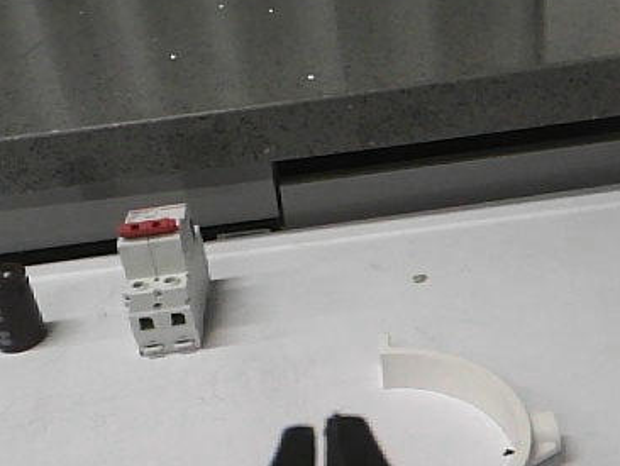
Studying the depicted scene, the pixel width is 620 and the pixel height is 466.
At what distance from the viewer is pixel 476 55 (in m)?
0.582

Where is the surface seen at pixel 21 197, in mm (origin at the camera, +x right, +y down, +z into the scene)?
(-195, -24, 570)

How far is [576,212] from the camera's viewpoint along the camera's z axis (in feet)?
1.844

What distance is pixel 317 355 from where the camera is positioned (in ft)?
1.496

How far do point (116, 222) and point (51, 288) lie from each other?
0.206ft

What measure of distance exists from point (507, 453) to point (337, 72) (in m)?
0.314

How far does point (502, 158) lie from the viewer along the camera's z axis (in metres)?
0.584

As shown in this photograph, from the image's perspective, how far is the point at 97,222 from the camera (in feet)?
1.925

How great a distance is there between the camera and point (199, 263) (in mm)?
505

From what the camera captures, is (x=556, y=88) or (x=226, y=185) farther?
(x=226, y=185)

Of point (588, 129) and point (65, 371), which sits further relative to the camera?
point (588, 129)

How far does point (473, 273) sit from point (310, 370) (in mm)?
129

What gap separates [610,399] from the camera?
0.392m

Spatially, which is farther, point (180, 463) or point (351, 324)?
point (351, 324)

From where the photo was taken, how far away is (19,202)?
57.4 cm

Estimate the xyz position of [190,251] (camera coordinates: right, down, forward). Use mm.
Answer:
(-70, 11, 486)

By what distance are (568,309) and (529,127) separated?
0.484 feet

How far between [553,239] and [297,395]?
210mm

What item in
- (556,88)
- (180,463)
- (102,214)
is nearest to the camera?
(180,463)

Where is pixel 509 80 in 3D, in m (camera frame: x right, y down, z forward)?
(0.128, -0.098, 0.542)

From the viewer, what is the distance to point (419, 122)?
21.78 inches

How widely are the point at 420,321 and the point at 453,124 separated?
150mm

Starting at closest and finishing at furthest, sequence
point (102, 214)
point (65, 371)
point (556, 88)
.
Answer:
point (65, 371), point (556, 88), point (102, 214)
